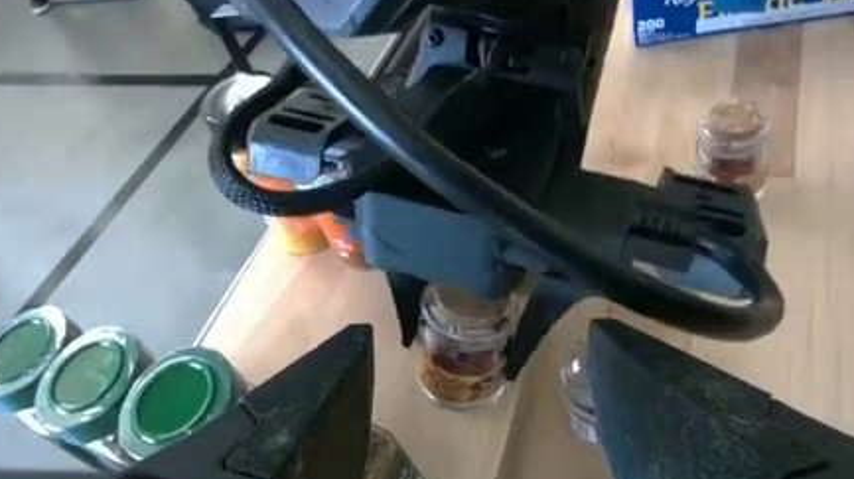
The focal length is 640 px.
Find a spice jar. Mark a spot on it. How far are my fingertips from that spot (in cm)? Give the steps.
Where the fingertips would meet: at (475, 349), depth ≈ 11.0 cm
Spice jar: at (466, 322), depth ≈ 24.4 cm
Forward = object depth - fingertip depth = 24.4 - 11.0 = 13.4 cm
Right of the fingertips ≈ 0.9 cm
Down from the fingertips ≈ 1.3 cm
Straight-line distance = sqrt(forward^2 + right^2 + down^2) = sqrt(13.4^2 + 0.9^2 + 1.3^2) = 13.5 cm
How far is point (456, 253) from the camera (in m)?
0.16
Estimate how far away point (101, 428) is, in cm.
23.0
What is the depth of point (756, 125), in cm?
35.9
